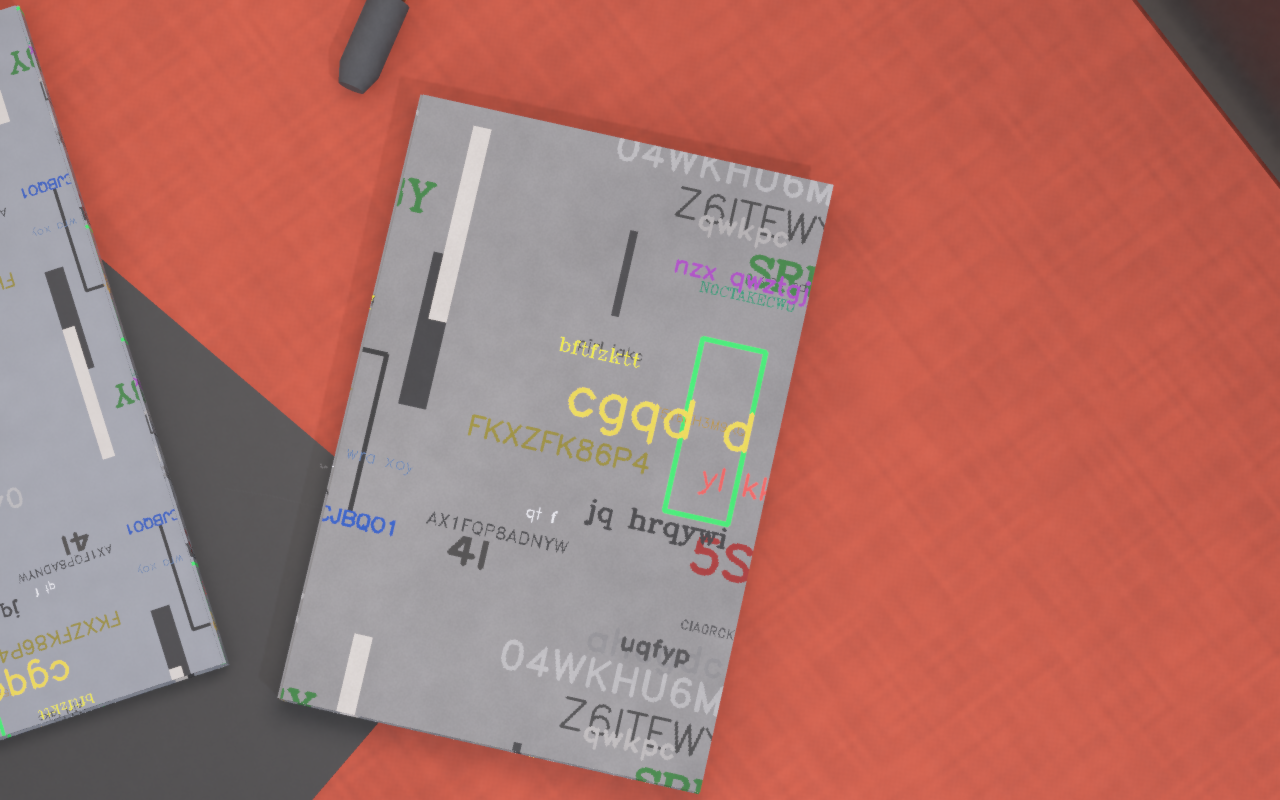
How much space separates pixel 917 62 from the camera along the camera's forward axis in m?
1.263

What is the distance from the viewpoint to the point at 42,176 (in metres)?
1.242

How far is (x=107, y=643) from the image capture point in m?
1.219

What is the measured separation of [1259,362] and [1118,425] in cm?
5.4

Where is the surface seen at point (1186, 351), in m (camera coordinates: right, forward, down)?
(0.190, 1.249, -0.017)

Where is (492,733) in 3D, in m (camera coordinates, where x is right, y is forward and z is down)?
(-0.050, 1.210, 0.112)

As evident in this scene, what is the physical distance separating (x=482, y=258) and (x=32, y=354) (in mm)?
158

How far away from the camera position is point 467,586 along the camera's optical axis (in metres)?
1.217

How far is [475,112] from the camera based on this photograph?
1.240m

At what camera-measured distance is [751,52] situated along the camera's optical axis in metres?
1.263

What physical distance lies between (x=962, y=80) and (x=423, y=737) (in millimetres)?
296

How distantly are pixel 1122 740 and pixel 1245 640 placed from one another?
5.5 cm

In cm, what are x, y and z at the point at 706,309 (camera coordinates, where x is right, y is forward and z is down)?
(2.3, 123.1, -3.1)

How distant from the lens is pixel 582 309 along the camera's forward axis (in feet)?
4.038

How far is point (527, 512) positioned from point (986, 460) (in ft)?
0.526

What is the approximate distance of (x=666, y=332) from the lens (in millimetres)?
1230

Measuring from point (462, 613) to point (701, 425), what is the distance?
0.103 m

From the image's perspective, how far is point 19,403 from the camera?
1.231 metres
